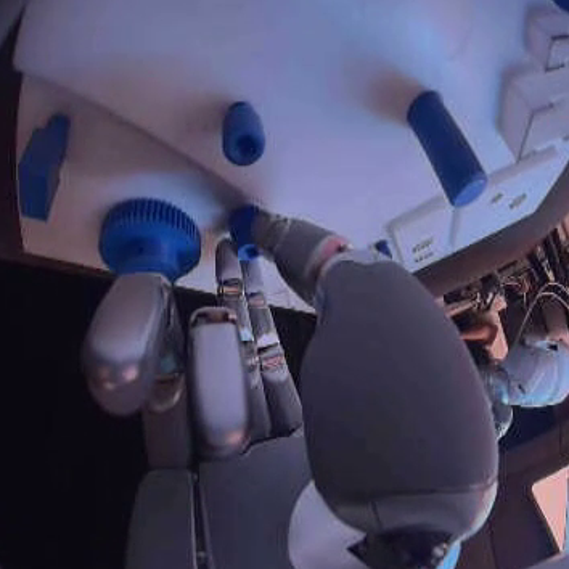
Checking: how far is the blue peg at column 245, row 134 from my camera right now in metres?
0.059 metres

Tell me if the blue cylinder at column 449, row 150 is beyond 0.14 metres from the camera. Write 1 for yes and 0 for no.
0

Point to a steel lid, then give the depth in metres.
I don't see a steel lid.

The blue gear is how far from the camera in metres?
0.103 metres

